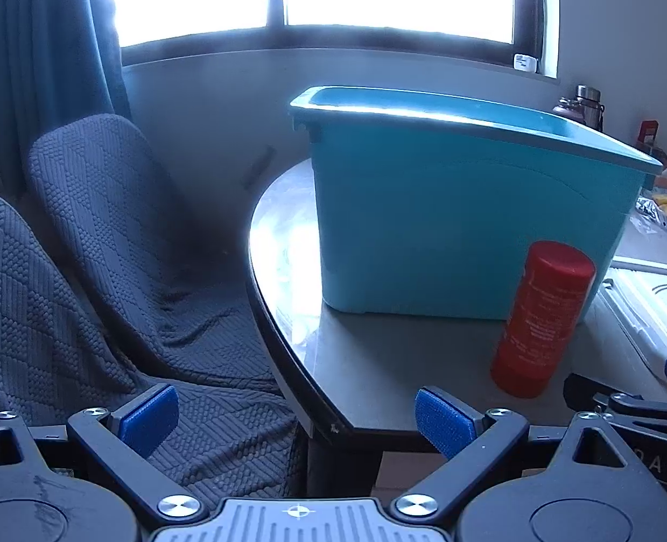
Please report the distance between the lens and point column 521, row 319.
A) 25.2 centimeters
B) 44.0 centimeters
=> A
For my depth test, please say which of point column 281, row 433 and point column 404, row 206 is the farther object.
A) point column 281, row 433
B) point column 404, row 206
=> A
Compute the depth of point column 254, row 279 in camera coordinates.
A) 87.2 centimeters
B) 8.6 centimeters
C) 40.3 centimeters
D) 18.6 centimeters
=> C
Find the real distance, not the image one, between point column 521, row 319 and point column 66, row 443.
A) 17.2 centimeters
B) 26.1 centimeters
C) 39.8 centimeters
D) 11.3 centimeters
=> B
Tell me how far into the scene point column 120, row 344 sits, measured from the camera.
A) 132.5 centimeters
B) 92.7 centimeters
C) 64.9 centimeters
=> C
